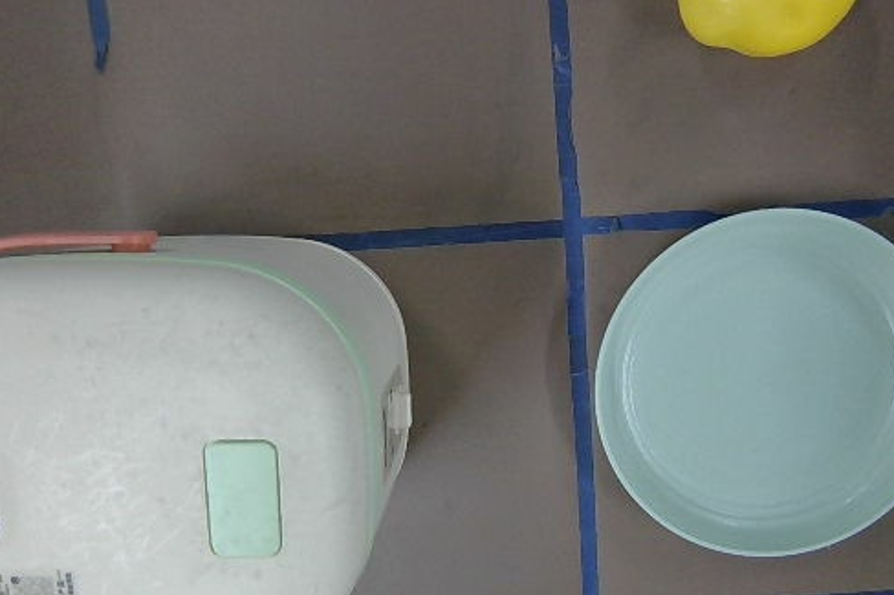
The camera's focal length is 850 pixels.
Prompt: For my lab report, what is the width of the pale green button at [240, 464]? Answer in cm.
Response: 2.6 centimetres

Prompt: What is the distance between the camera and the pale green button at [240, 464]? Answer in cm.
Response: 30.6 centimetres

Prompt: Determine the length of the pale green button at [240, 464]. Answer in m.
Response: 0.046 metres

